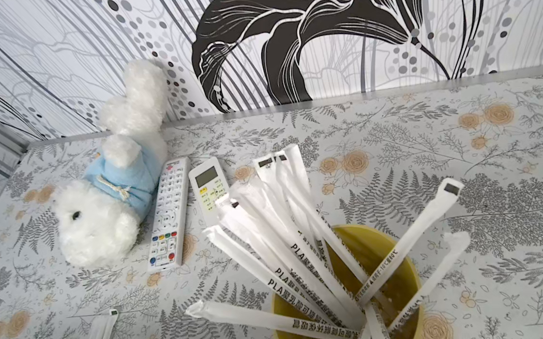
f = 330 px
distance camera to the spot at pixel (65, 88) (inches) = 27.5
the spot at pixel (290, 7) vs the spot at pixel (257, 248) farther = spot at pixel (290, 7)
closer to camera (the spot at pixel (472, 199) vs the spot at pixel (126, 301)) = spot at pixel (472, 199)
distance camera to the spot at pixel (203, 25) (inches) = 21.1
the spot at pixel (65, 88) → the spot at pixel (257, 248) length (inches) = 24.4
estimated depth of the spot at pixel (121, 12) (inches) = 21.5
